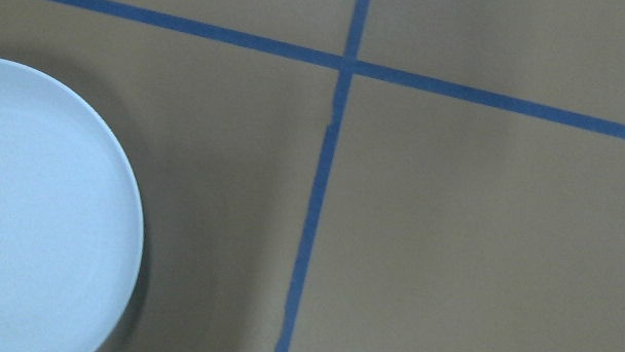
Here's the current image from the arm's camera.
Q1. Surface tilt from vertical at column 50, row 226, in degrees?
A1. 88

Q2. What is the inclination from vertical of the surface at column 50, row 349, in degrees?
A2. 68

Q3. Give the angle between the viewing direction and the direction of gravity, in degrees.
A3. 1

